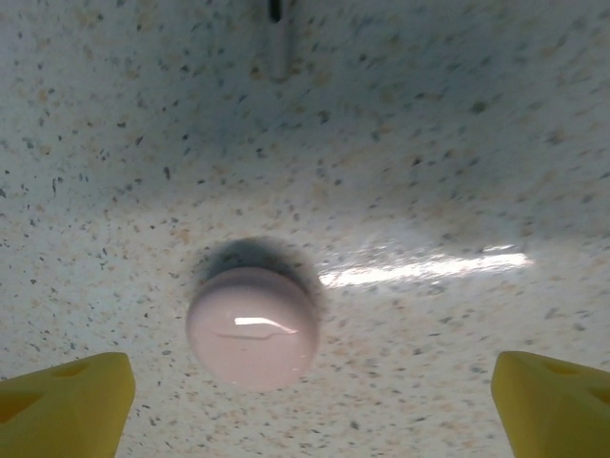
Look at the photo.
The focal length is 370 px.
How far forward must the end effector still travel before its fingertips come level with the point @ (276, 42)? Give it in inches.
2.0
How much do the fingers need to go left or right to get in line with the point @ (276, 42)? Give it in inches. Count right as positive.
-0.4
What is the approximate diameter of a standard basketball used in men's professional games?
A standard men's professional basketball is approximately 24 centimetres in diameter.
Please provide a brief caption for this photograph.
A glossy, rounded pink object rests on a speckled surface between two yellow gripper fingers.
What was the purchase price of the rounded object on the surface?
The photo cannot tell its price.
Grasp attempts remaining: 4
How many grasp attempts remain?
There are 4 grasp attempts remaining.
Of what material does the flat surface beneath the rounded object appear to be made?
Stone or a stone-like composite.
